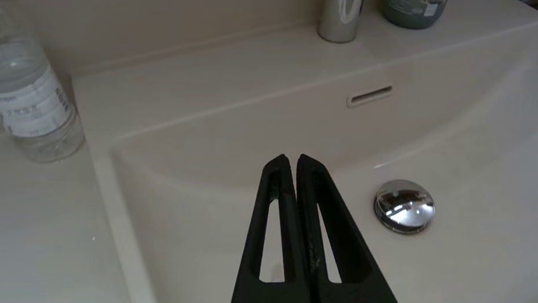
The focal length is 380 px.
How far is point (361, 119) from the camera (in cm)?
45.1
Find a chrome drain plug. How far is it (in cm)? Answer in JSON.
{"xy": [402, 204], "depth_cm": 43.0}
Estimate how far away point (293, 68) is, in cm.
41.4
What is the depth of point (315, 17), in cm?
47.2
